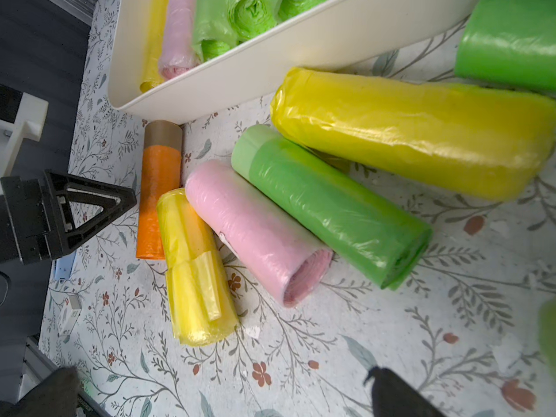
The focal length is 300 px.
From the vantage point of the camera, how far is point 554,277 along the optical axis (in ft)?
0.560

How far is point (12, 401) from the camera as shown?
0.518 metres

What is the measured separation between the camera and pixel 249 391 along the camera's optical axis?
24.4 cm

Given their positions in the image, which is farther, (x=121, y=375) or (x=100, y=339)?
(x=100, y=339)

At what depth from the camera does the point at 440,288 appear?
193 mm

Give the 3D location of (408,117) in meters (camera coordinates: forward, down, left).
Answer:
(0.175, -0.045, -0.067)

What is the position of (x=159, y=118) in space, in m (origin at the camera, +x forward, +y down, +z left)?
(0.325, -0.096, 0.137)

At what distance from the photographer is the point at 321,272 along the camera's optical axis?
22.7 cm

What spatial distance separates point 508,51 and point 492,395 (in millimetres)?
160

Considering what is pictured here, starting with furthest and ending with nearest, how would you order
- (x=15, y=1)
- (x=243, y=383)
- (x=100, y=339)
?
1. (x=15, y=1)
2. (x=100, y=339)
3. (x=243, y=383)

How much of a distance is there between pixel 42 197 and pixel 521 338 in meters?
0.313

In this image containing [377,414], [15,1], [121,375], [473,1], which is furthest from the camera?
[15,1]

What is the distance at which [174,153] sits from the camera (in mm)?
328

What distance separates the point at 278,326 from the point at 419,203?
5.16 inches

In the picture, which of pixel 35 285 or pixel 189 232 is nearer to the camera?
pixel 189 232

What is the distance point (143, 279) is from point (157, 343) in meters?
0.076

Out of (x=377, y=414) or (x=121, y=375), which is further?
(x=121, y=375)

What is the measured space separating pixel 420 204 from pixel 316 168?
0.221 ft

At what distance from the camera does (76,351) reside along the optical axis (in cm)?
41.4

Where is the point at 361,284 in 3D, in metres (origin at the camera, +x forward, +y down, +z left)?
(0.215, 0.048, -0.055)

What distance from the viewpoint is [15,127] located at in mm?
213

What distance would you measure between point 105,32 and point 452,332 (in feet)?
2.302

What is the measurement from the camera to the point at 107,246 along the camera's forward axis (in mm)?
413
